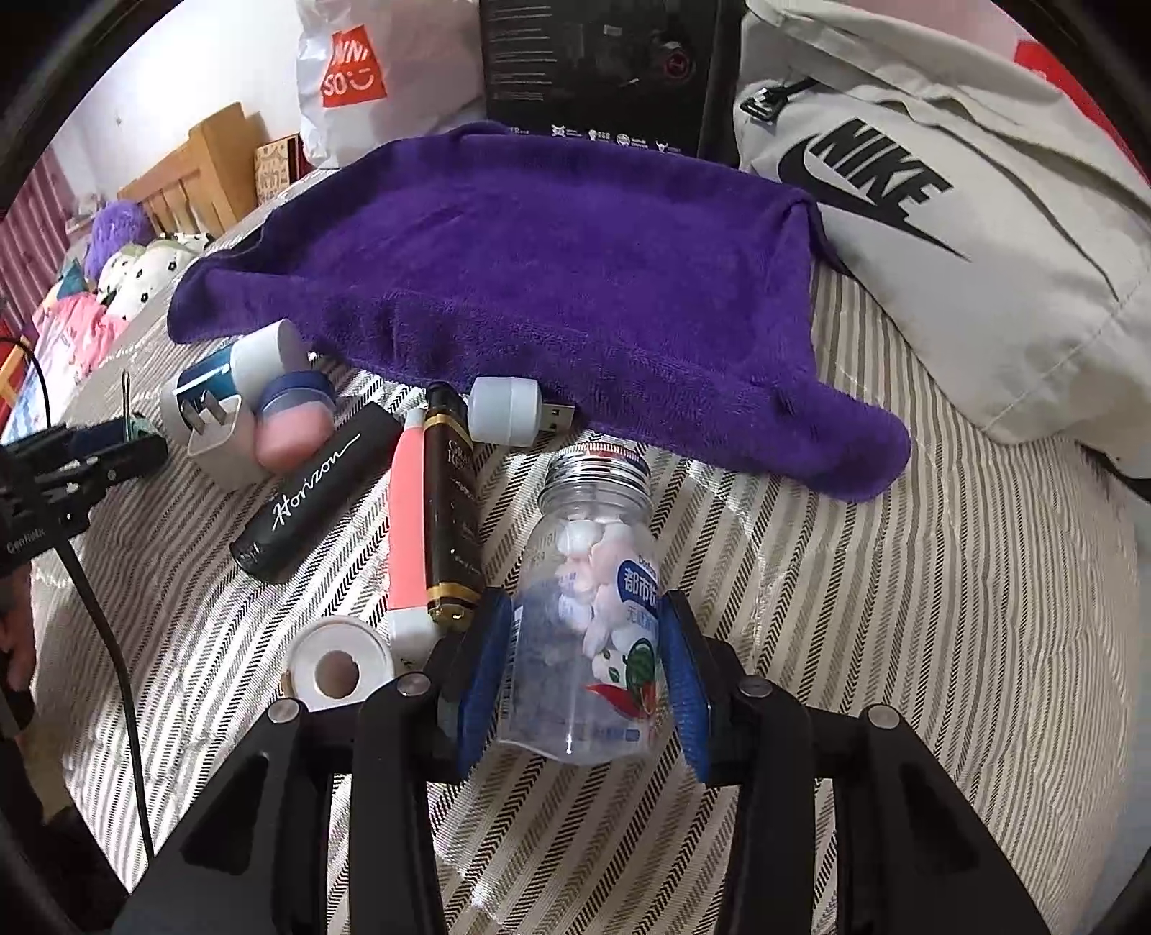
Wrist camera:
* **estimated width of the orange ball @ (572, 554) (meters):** Not found
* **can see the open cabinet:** False
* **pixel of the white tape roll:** (339, 666)
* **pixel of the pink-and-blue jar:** (296, 425)
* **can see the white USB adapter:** True
